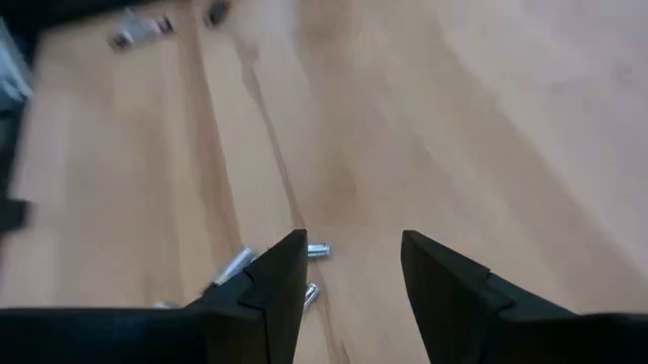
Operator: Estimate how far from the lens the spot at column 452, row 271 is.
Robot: about 74 millimeters
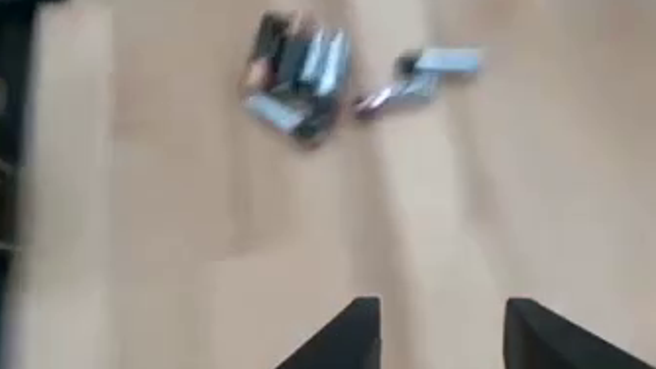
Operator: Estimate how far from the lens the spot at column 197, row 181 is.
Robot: about 327 millimeters
